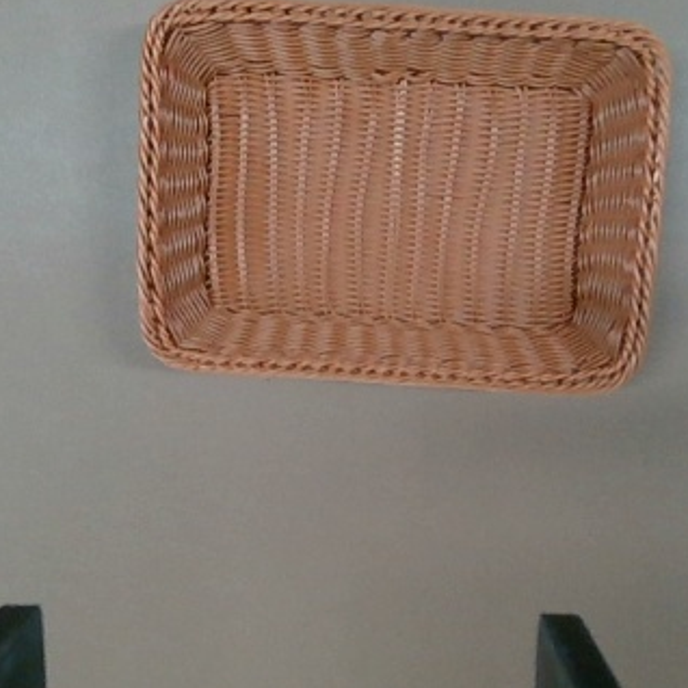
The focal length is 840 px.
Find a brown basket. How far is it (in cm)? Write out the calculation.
Position in the image: (392, 193)
Opposite edges: (142, 179), (658, 210)
Span in the image = √((658 − 142)² + (210 − 179)²) = 517 px
True span ≈ 34.1 cm
Depth = focal length × true span / span in the image = 840 × 34.1 / 517 = 55.4 cm
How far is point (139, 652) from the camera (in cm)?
67.2
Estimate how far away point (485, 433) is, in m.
0.642
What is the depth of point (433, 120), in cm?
60.3
